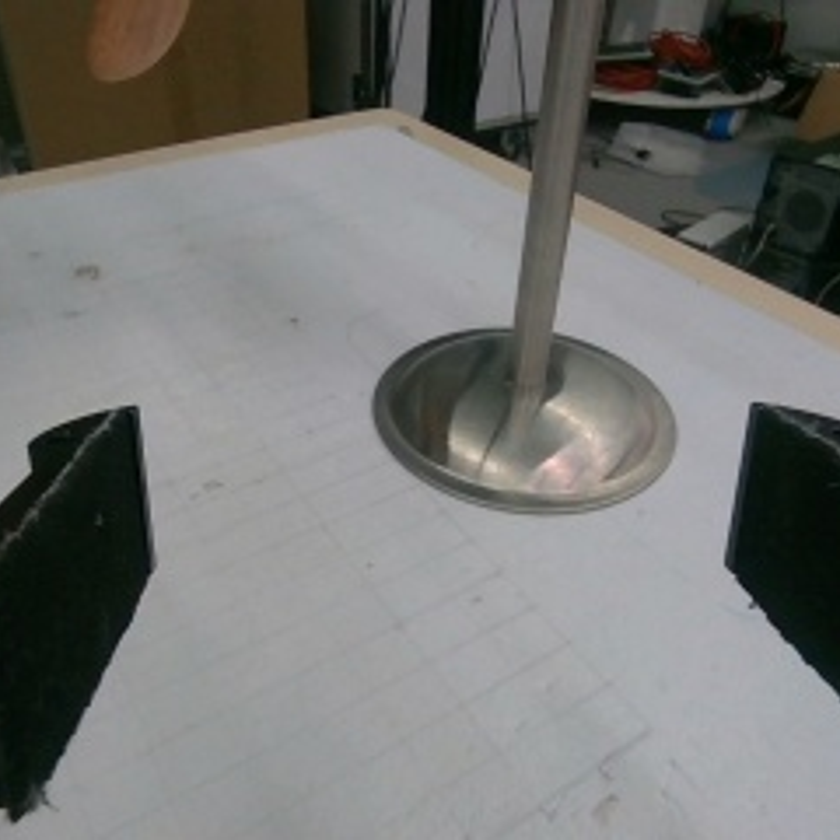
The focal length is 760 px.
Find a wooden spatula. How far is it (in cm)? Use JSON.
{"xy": [120, 43], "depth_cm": 32.6}
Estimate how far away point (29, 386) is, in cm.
40.5
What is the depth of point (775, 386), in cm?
39.7
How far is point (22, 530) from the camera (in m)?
0.068
